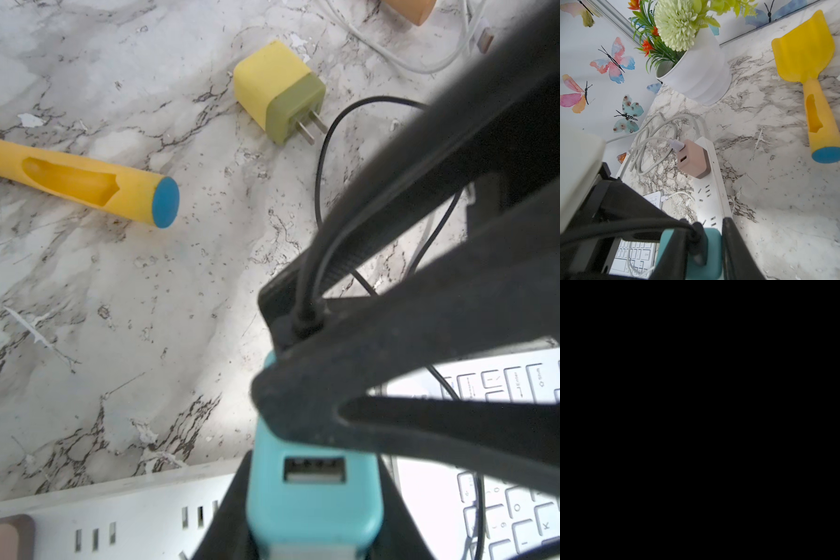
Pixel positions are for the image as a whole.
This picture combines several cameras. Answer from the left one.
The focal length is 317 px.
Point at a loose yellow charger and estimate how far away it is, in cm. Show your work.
Pixel: (278, 88)
Edges: (255, 121), (311, 70)
Size in the image = sqrt((311 - 255)^2 + (121 - 70)^2) = 76 px
True size: about 4.5 cm
Depth = focal length * true size / size in the image = 317 * 4.5 / 76 = 18.8 cm
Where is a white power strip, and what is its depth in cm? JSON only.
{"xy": [144, 512], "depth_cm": 13.9}
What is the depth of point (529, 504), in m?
0.190
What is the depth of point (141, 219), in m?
0.162
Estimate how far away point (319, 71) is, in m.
0.235
